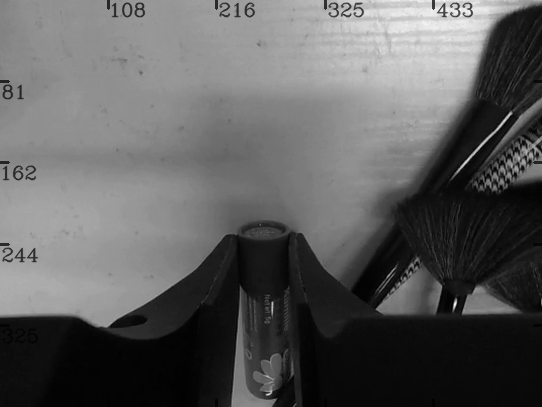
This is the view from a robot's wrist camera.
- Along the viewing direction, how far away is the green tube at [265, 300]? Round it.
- About 14 cm
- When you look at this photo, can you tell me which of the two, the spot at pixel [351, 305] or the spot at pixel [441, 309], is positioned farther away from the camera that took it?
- The spot at pixel [441, 309]
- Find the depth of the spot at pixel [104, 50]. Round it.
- About 14 cm
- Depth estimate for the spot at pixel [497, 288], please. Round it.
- About 14 cm
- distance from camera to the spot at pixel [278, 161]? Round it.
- About 15 cm
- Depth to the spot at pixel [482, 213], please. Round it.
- About 13 cm
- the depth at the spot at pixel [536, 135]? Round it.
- About 12 cm
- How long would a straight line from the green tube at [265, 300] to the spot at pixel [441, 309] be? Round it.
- About 6 cm
